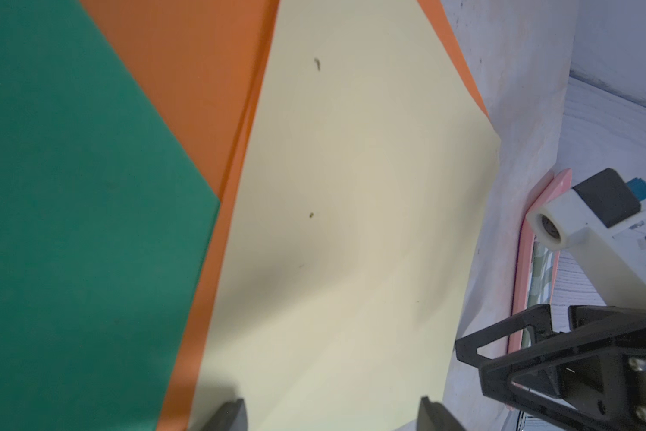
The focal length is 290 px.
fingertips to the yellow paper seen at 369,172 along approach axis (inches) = 2.0
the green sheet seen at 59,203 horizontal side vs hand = left
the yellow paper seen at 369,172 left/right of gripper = right
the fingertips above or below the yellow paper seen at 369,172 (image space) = below
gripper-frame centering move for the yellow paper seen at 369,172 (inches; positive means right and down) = 0.8, -2.3
